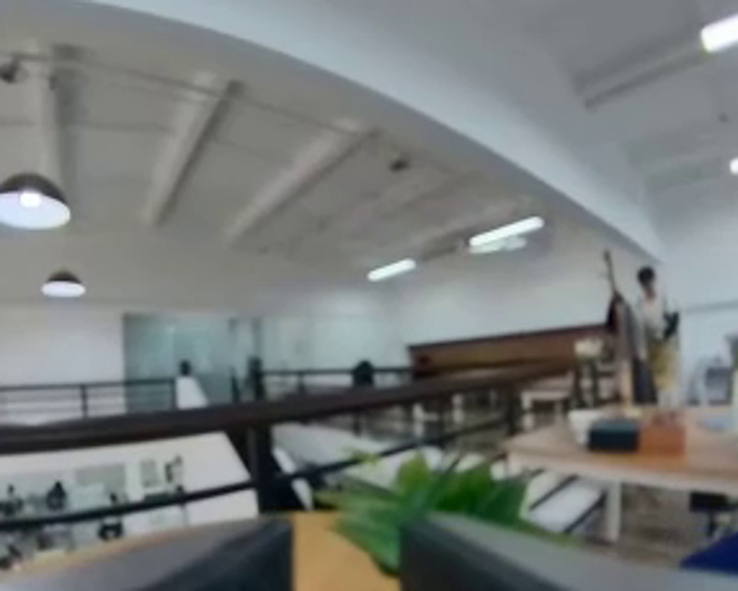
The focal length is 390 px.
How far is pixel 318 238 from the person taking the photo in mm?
6897

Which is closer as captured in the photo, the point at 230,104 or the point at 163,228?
the point at 230,104

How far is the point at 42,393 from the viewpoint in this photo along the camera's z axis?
4.696 meters

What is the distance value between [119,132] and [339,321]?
4917 mm

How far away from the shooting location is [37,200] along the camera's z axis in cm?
191.8

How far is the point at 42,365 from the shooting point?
477.4cm

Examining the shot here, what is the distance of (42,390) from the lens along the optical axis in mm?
4705

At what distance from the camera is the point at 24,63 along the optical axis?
1990mm

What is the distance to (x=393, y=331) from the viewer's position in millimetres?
7487

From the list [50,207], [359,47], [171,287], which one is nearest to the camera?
[359,47]

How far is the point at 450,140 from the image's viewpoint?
1.876 meters

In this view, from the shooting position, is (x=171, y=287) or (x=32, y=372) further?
(x=171, y=287)

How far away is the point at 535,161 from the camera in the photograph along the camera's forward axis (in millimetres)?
2330

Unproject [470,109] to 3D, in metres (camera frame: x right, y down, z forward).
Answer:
(0.538, -0.977, 1.936)

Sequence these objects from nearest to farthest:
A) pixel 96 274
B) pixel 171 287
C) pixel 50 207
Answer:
pixel 50 207, pixel 96 274, pixel 171 287

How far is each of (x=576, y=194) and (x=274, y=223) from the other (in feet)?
15.639

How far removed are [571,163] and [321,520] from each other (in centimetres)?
304.4

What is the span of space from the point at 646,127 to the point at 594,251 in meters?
2.210

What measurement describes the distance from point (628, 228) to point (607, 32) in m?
1.895

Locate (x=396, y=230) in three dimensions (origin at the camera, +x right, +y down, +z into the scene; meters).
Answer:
(0.479, -1.138, 6.815)

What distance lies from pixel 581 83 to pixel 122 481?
8.563 meters

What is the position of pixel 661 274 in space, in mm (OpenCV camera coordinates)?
(4414, -368, 5184)

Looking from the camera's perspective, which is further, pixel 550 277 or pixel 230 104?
pixel 550 277
